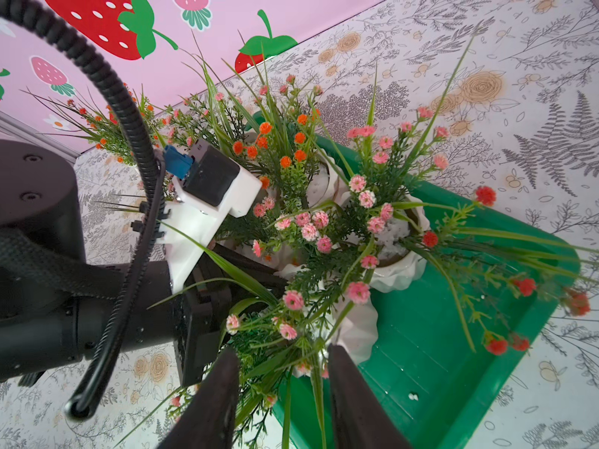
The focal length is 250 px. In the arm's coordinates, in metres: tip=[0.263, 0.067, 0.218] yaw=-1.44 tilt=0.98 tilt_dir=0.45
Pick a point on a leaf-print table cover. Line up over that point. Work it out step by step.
Leaf-print table cover: at (543, 117)
Where the gripper would land: (364, 356)
Error right in the image ≈ 0.211 m
Error up in the image ≈ 0.213 m
Image right, in the arm's axes = (cos(yaw), sin(yaw)) = (cos(-1.44), sin(-1.44)) = (0.130, -0.991)
Image up, in the arm's axes = (-sin(yaw), cos(yaw)) = (0.991, 0.130)
Move = error right · image right + error up · image up = 0.211 · (0.130, -0.991) + 0.213 · (0.991, 0.130) = (0.239, -0.181) m
Goal = tip + move = (0.263, 0.067) + (0.239, -0.181) = (0.502, -0.114) m
Length of the move = √(0.239² + (-0.181)²) = 0.300 m
Lined up before the move (within 0.02 m)? 0.300 ≥ 0.02, so no
